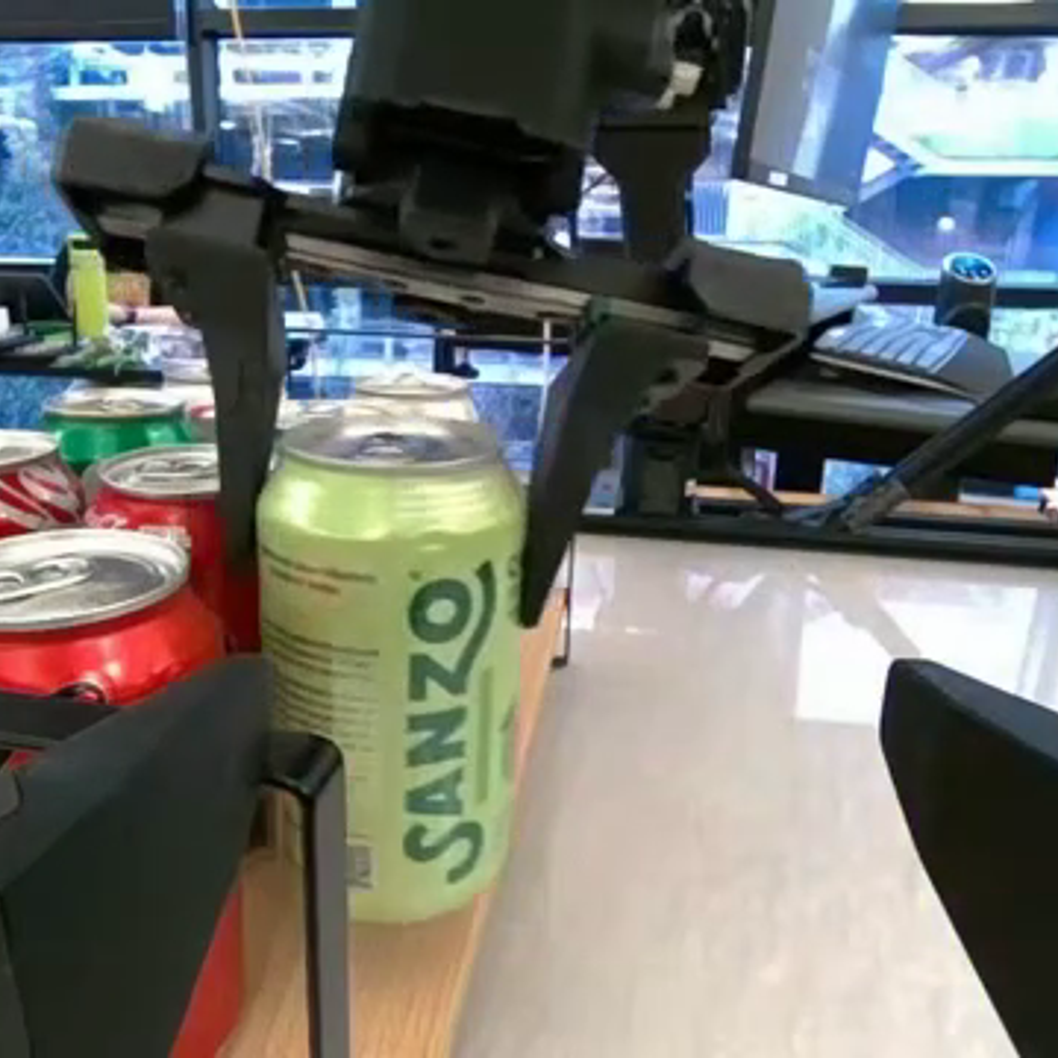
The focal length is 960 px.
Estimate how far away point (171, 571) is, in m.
0.21
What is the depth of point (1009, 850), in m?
0.08
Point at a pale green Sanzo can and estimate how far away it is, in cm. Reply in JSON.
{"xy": [395, 515], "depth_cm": 20.5}
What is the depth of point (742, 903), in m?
0.35
